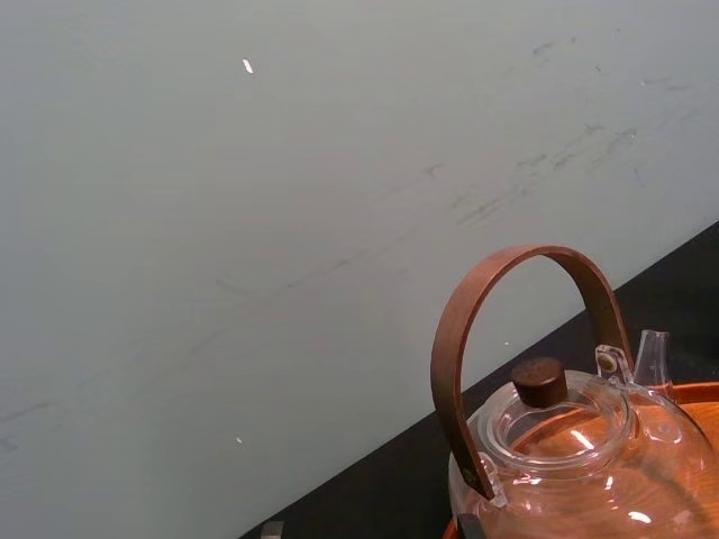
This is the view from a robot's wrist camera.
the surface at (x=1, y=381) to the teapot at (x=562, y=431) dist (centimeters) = 38.6
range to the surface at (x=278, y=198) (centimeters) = 37.6
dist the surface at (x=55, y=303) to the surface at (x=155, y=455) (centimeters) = 14.6
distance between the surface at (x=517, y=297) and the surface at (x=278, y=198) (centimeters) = 26.1
